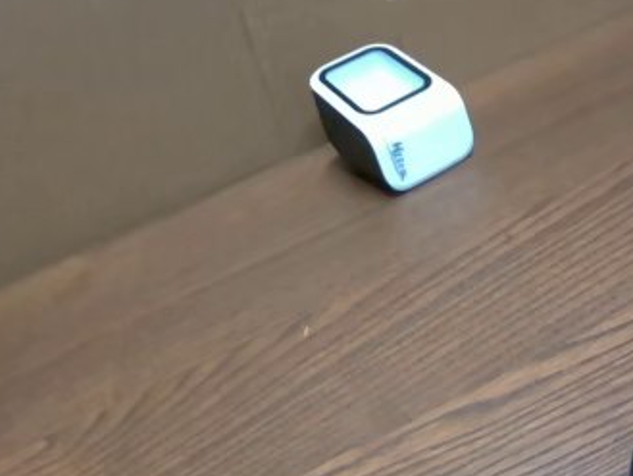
Query: The spot at (249, 370) and the spot at (285, 438): which one is nearer to the camera? Tell me briefly.
Result: The spot at (285, 438) sits closer.
Query: Estimate how far from the lens the spot at (137, 162) is. Tell me briefly.
Result: 23.9 in, roughly.
Query: Would you say the spot at (351, 396) lies more than 30 in from where the camera is?
Result: no
